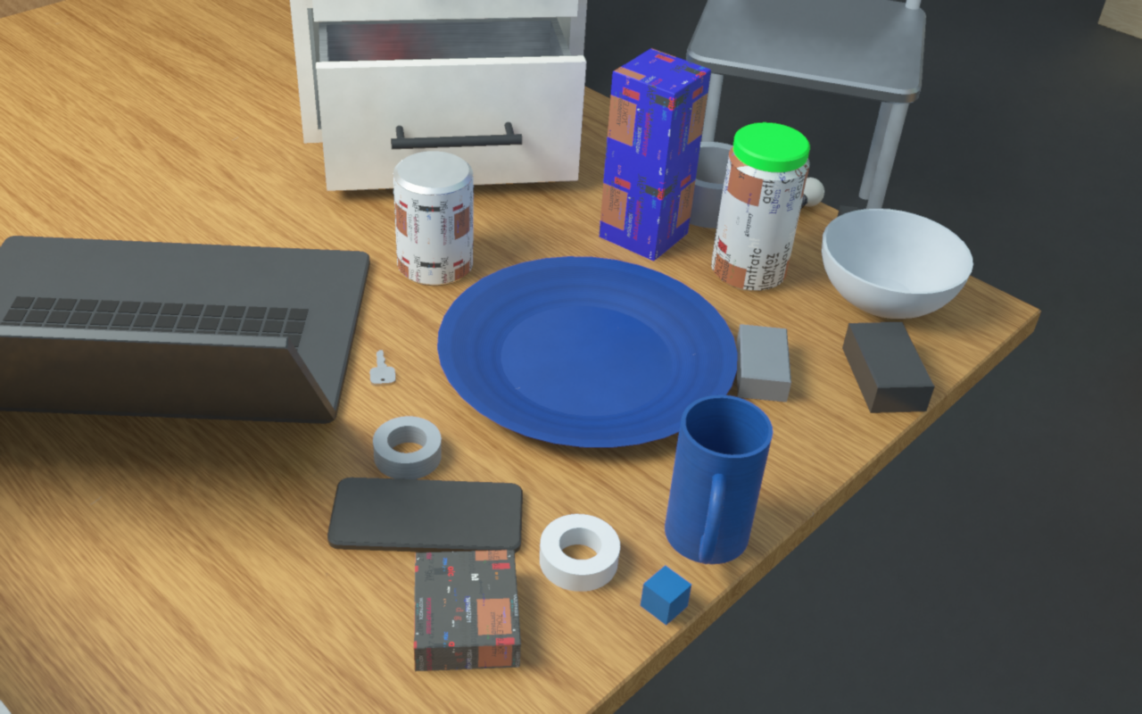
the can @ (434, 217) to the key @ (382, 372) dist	16 cm
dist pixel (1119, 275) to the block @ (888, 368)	179 cm
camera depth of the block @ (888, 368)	104 cm
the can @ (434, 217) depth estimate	110 cm
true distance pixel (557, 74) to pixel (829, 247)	32 cm
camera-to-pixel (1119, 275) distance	257 cm
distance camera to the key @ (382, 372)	104 cm
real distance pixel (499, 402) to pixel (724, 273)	29 cm
